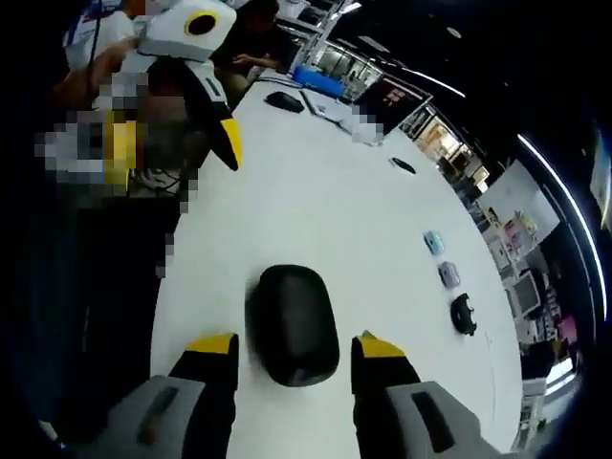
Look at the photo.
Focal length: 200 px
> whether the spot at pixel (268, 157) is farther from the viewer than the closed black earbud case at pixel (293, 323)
yes
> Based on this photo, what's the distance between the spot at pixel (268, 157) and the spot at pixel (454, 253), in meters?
Looks like 0.45 meters.
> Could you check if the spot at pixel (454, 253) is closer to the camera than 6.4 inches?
no
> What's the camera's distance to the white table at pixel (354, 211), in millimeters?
It's about 273 millimeters away.
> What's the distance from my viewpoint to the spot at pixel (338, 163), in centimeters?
The spot at pixel (338, 163) sits about 34 centimeters away.
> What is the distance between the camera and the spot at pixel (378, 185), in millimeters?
The depth is 362 millimeters.
